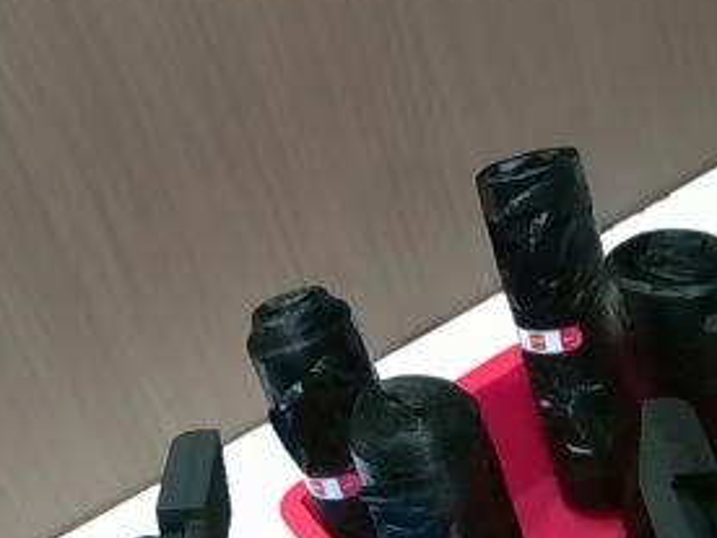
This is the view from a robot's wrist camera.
The scene depth at the spot at pixel 648,11 is 66 cm.
The estimated depth of the spot at pixel 601,362 from the camera is 44 cm.
The camera sees the spot at pixel 164,362 at a depth of 59 cm.
Between the spot at pixel 583,266 and the spot at pixel 235,279, the one more in the foreground is the spot at pixel 583,266.
The distance of the spot at pixel 235,279 from the spot at pixel 164,362 is about 6 cm.
